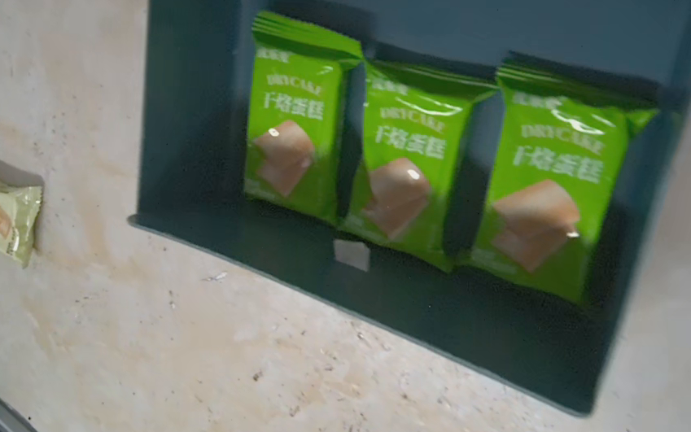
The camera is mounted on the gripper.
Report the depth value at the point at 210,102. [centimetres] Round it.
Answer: About 24 centimetres.
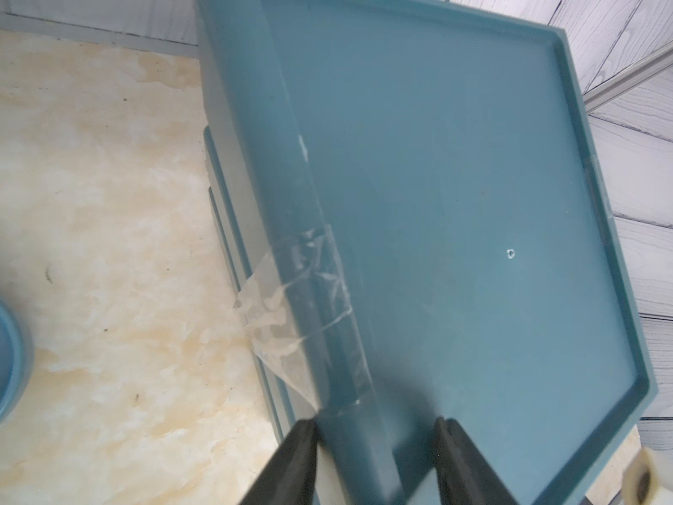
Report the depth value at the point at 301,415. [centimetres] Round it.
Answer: About 9 centimetres.
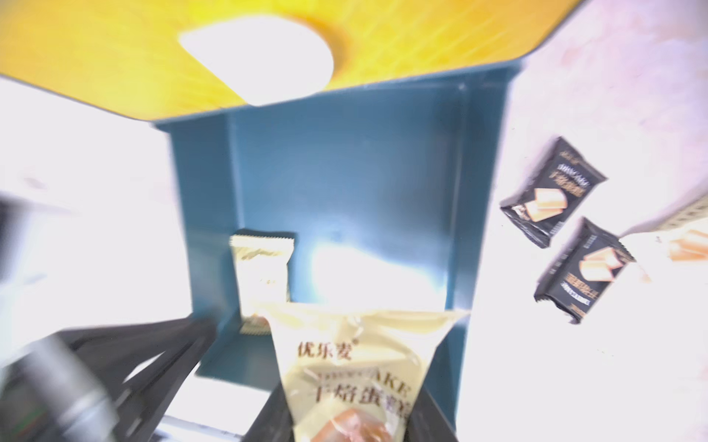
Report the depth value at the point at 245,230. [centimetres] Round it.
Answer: About 21 centimetres.
